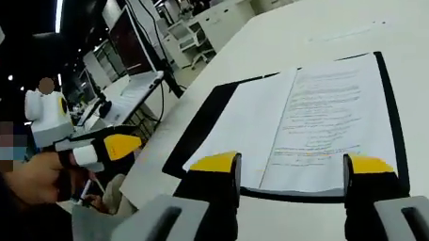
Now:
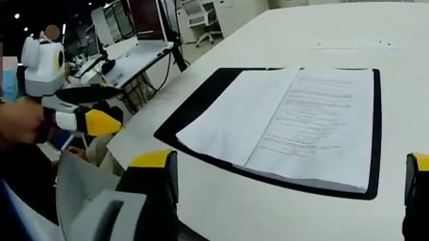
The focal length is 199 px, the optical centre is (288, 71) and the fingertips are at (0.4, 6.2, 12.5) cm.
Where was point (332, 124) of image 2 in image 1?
[344, 122]
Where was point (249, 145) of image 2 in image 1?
[260, 164]
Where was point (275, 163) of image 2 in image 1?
[291, 178]
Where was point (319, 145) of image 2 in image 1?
[335, 148]
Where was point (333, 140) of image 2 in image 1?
[349, 140]
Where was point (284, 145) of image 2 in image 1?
[297, 156]
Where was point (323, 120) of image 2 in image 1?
[333, 119]
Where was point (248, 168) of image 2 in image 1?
[264, 190]
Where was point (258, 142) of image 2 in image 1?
[268, 159]
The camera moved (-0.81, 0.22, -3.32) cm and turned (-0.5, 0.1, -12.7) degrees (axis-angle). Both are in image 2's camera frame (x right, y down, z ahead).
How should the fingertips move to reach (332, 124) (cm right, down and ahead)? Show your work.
Same point in image 1: (344, 122)
Lens distortion: small
Corrected for the turn = (344, 122) rotated by (0.5, -0.1, 12.7) degrees = (331, 131)
Parallax in y = 131 − 124 = 7 px, too small to triangulate
Depth ≈ 32.6 cm
Right of the camera ≈ 7.6 cm
Down from the camera ≈ 9.1 cm
From the fingertips = (right, down, depth) − fingertips = (7.6, 9.1, 32.6) − (0.4, 6.2, 12.5) = (7.2, 2.9, 20.1) cm
Would the fingertips close on that exact spot? no
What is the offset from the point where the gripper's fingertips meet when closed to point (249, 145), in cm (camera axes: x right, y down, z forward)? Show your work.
Same point in image 1: (260, 164)
Lens distortion: small
Corrected for the turn = (260, 164) rotated by (0.5, -0.1, 12.7) degrees = (240, 154)
Parallax in x = 240 − 249 = -9 px, too small to triangulate
Depth ≈ 32.0 cm
Right of the camera ≈ -6.6 cm
Down from the camera ≈ 12.7 cm
From the fingertips = (right, down, depth) − fingertips = (-6.6, 12.7, 32.0) − (0.4, 6.2, 12.5) = (-7.0, 6.5, 19.5) cm
Would the fingertips close on that exact spot? no
